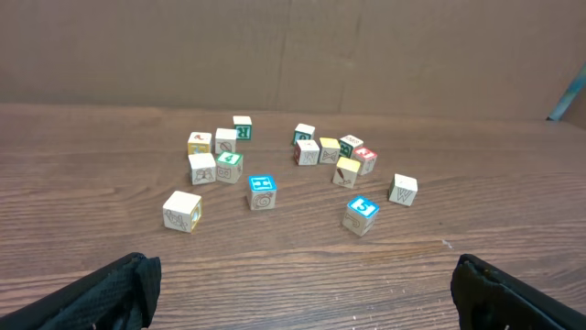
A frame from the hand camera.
> If one person said the white cube at (181, 207) is left of the bright blue printed cube at (361, 214) and another said the bright blue printed cube at (361, 214) is left of the white cube at (181, 207), which claim would be wrong, the second claim or the first claim?
the second claim
> To approach the bright blue printed cube at (361, 214) from its side facing away from the gripper, should you come in from the left or right, in the camera's view?
right
